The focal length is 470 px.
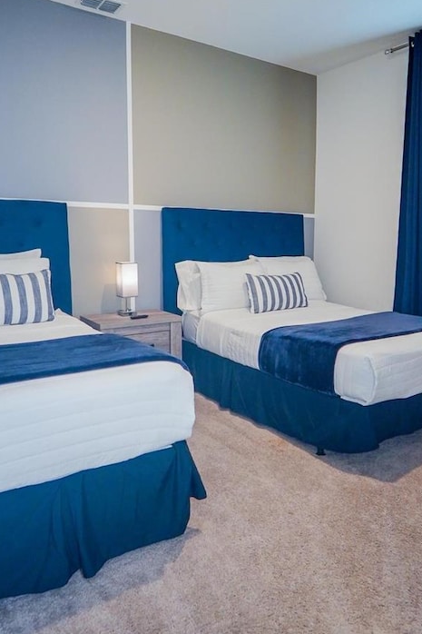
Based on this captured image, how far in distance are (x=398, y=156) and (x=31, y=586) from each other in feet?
12.6

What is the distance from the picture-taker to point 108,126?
3.50 metres

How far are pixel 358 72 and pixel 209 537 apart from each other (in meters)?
3.99

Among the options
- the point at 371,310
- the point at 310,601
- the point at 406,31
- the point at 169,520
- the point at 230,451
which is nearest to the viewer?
the point at 310,601

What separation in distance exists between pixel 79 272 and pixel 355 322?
2001mm

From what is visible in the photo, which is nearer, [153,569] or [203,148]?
[153,569]

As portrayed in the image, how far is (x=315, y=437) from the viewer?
2.63 meters

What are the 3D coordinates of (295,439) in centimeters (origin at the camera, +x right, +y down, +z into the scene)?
(51, 73, 284)

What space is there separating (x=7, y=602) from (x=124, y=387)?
797 mm

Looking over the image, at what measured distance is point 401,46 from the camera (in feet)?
12.0

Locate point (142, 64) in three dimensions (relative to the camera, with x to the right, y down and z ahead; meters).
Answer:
(-0.52, -1.93, 3.56)

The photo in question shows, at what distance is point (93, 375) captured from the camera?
1789 millimetres

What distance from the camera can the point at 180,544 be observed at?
1.91 metres

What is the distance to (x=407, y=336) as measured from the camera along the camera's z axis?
2.69 metres

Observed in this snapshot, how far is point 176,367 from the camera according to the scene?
1.92 metres

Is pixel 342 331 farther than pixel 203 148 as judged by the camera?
No

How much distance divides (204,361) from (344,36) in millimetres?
2765

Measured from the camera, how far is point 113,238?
363 cm

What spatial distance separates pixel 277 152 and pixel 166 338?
217 cm

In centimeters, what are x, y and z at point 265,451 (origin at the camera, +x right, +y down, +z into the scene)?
(31, 76, 267)

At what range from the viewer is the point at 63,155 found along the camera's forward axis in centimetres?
336

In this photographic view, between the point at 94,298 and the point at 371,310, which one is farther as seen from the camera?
the point at 371,310

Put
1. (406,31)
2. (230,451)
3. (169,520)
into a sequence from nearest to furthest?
1. (169,520)
2. (230,451)
3. (406,31)
